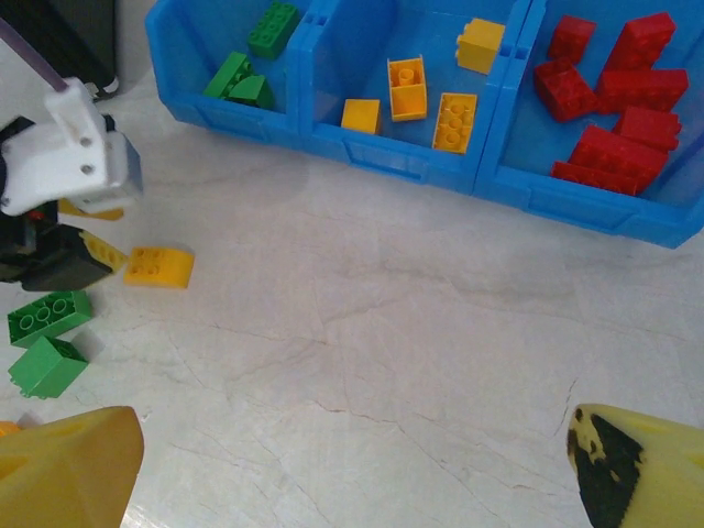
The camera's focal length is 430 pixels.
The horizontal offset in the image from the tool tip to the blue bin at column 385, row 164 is 3.0 cm to the right.
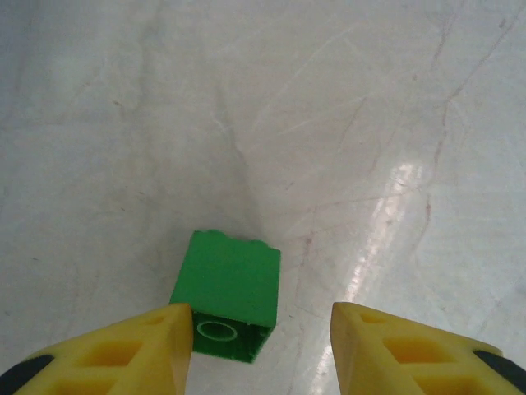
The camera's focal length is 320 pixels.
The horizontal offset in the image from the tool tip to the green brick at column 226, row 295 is 1.0 cm to the left.
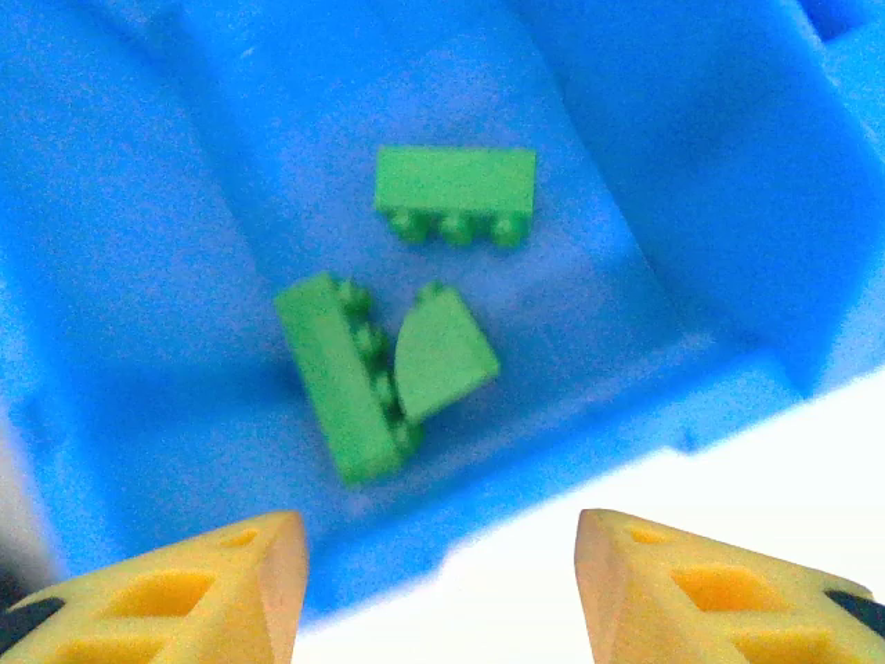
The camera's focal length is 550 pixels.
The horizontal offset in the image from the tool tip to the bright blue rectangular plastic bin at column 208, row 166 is 8.6 cm to the left.
